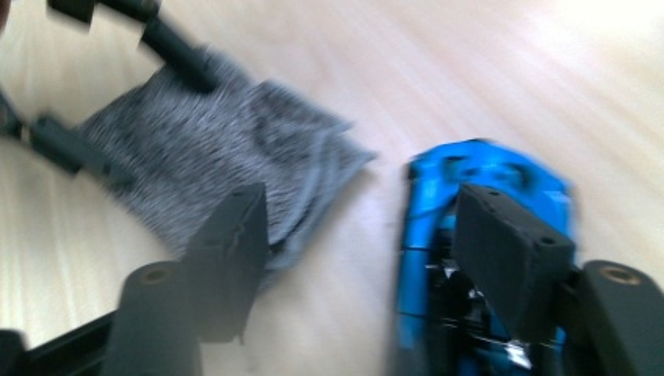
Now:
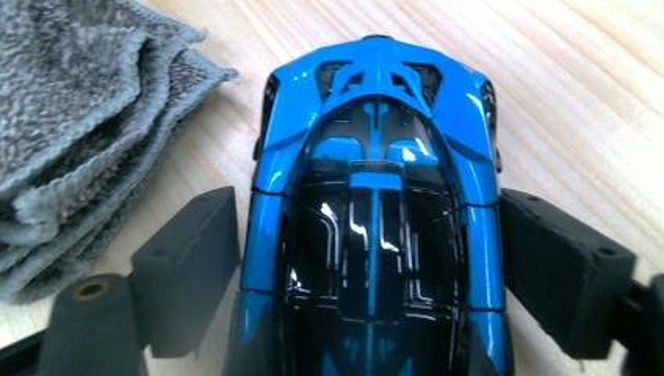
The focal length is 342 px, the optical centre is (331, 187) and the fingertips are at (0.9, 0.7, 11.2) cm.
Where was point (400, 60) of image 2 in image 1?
[503, 161]
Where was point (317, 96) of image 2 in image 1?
[441, 181]
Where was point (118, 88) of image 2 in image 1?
[307, 167]
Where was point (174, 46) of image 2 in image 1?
[335, 134]
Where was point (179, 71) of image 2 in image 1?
[337, 152]
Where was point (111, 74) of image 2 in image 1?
[301, 156]
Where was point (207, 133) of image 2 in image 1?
[352, 197]
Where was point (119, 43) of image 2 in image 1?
[309, 137]
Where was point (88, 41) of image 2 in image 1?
[287, 133]
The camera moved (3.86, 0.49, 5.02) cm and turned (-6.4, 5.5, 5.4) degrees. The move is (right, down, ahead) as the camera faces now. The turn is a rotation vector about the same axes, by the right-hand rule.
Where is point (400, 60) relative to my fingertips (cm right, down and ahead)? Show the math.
In image 1: (503, 161)
Lens distortion: small
With the camera's turn undone = (503, 161) rotated by (6.4, -5.5, -5.4) degrees = (461, 110)
Shift in x = 461 − 400 = 61 px
Pixels from centre = 461 − 331 = 130 px
Depth = (focal length × move right − pixels from centre × move ahead) ÷ shift = (342 × 3.86 − 130 × 5.02) ÷ 61 = (1320.12 − 652.6) ÷ 61 = 667.52 ÷ 61 = 10.9 cm
Right of the camera = (x − centre x) × depth ÷ focal length = (400 − 331) × 10.9 ÷ 342 = 2.2 cm
Down from the camera = (y − centre y) × depth ÷ focal length = (60 − 187) × 10.9 ÷ 342 = -4.0 cm
From the fingertips = (right, down, depth) − fingertips = (2.2, -4.0, 10.9) − (0.9, 0.7, 11.2) = (1.3, -4.7, -0.3) cm
Between the fingers? no
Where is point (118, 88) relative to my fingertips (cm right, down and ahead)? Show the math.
In image 1: (307, 167)
Lens distortion: small
With the camera's turn undone = (307, 167) rotated by (6.4, -5.5, -5.4) degrees = (270, 132)
Shift in x = 270 − 118 = 152 px
Pixels from centre = 270 − 331 = -61 px
Depth = (focal length × move right − pixels from centre × move ahead) ÷ shift = (342 × 3.86 − (-61) × 5.02) ÷ 152 = (1320.12 − (-306.22)) ÷ 152 = 1626.34 ÷ 152 = 10.7 cm
Right of the camera = (x − centre x) × depth ÷ focal length = (118 − 331) × 10.7 ÷ 342 = -6.7 cm
Down from the camera = (y − centre y) × depth ÷ focal length = (88 − 187) × 10.7 ÷ 342 = -3.1 cm
From the fingertips = (right, down, depth) − fingertips = (-6.7, -3.1, 10.7) − (0.9, 0.7, 11.2) = (-7.6, -3.8, -0.5) cm
Between the fingers? no
